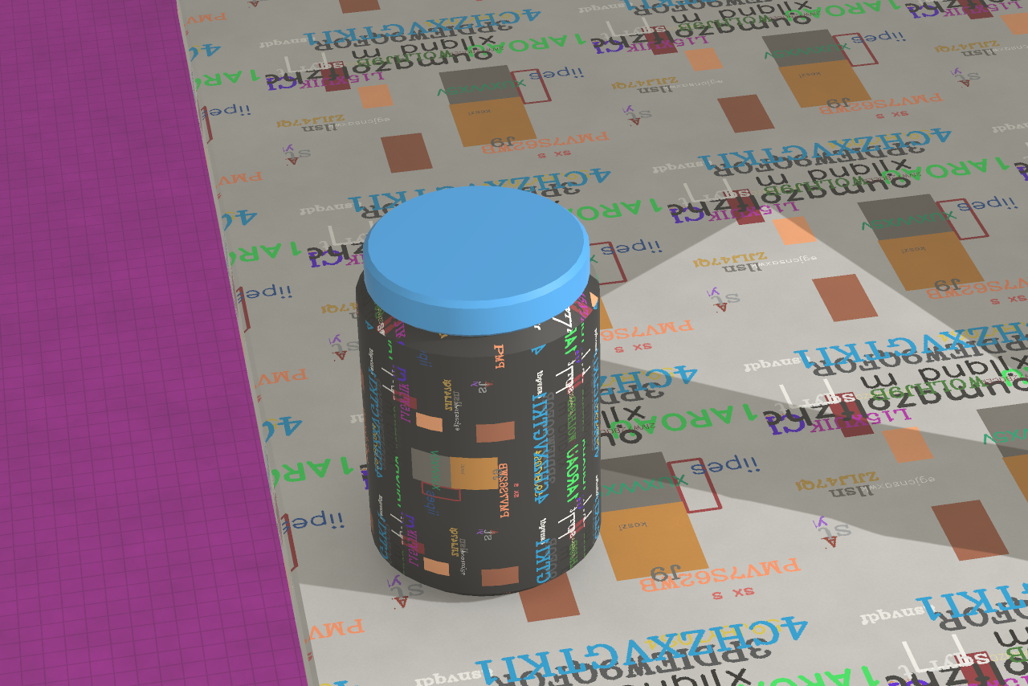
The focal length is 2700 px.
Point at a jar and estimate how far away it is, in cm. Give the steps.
Position in the image: (481, 389)
Opposite edges: (476, 185), (480, 595)
Size in pixels = sqrt((480 - 476)^2 + (595 - 185)^2) = 410 px
True size ≈ 15.2 cm
Distance from the camera = focal length * true size / size in pixels = 2700 * 15.2 / 410 = 100.1 cm
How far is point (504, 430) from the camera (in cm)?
96.6
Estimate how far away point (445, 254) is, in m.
0.96
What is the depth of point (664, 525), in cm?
104.8
